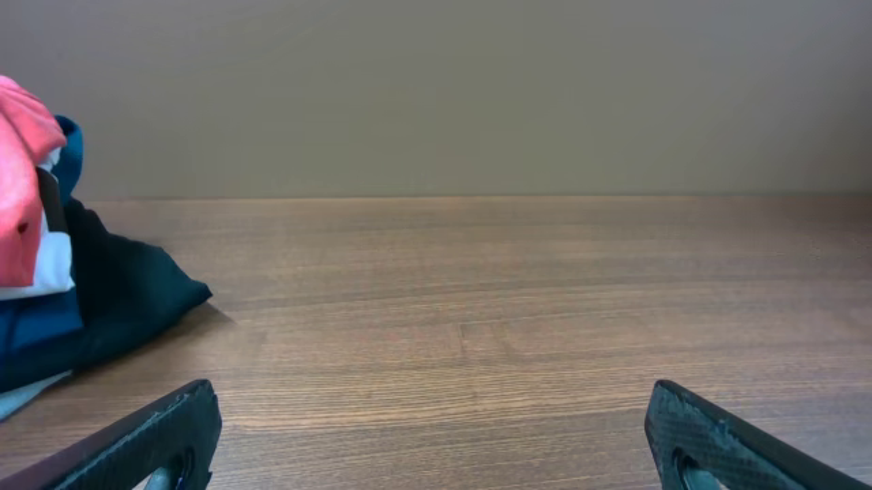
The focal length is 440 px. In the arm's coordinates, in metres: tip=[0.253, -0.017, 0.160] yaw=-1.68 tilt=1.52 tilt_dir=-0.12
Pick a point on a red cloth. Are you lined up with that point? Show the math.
Red cloth: pixel (32, 135)
Spot straight below the gripper: below the picture
Offset right in the picture: about -0.262 m
Offset up in the picture: about 0.219 m
Picture right, in the arm's axes = (cos(yaw), sin(yaw)) = (cos(-1.68), sin(-1.68)) = (-0.109, -0.994)
Picture up, in the arm's axes = (-sin(yaw), cos(yaw)) = (0.994, -0.109)
Move = offset right * picture right + offset up * picture up = -0.262 * (-0.109, -0.994) + 0.219 * (0.994, -0.109) = (0.246, 0.237) m
Target = tip + move = (0.253, -0.017) + (0.246, 0.237) = (0.499, 0.220) m
Length of the move = sqrt(0.246^2 + 0.237^2) = 0.342 m
Lined up (within 0.02 m)? 0.342 >= 0.02, so no
